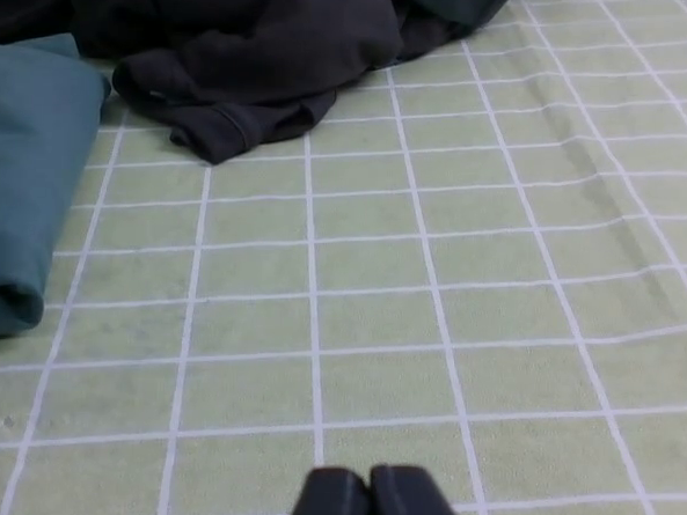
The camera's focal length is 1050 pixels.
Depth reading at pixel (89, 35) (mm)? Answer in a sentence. It's roughly 563mm from the lens.
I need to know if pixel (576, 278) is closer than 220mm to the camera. no
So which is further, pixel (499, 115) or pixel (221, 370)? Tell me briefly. Probably pixel (499, 115).
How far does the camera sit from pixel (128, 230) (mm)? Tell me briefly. 456mm or so.
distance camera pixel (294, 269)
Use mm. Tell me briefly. Depth: 427mm.
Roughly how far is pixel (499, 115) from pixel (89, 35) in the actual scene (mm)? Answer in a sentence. The distance is about 222mm.
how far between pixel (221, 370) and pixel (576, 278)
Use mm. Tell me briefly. Looks like 145mm.
